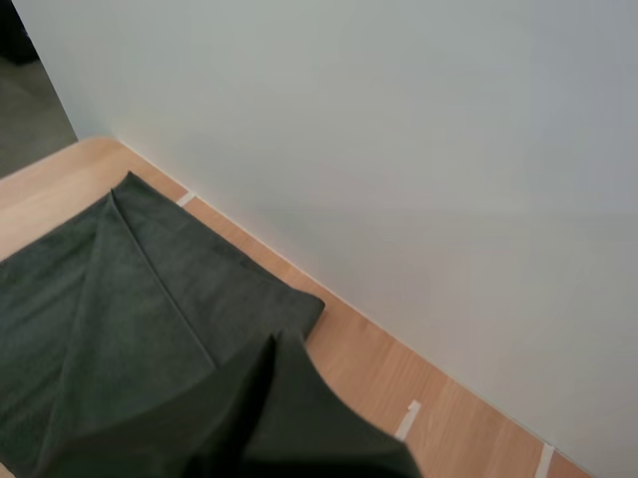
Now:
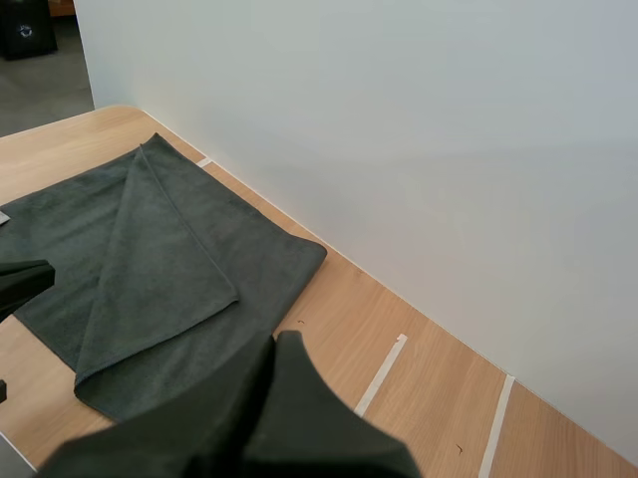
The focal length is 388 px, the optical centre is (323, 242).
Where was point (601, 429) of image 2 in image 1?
out of view
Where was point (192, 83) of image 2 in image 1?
[157, 115]
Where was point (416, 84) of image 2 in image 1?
[404, 127]
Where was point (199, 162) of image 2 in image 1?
[180, 200]
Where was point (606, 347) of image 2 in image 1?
out of view
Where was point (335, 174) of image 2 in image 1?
[323, 221]
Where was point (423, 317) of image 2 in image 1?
[440, 374]
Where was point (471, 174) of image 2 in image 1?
[486, 237]
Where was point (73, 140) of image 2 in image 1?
[40, 192]
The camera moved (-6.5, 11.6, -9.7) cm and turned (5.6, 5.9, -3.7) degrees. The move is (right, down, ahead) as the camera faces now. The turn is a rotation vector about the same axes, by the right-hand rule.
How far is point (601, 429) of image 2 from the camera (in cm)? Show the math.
In image 1: out of view, so can't triangulate
Estimated depth ≈ 53.3 cm
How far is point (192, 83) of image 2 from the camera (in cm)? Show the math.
In image 1: (157, 115)
Lens distortion: small
Corrected for the turn = (157, 115) rotated by (-5.6, -5.9, 3.7) degrees = (121, 139)
Shift in x = 121 − 192 = -71 px
Pixels from centre = 121 − 323 = -202 px
Depth = (focal length × move right − pixels from centre × move ahead) / shift = (388 × (-6.5) − (-202) × (-9.7)) / (-71) = (-2522 − 1959.4) / (-71) = -4481.4 / (-71) = 63.1 cm
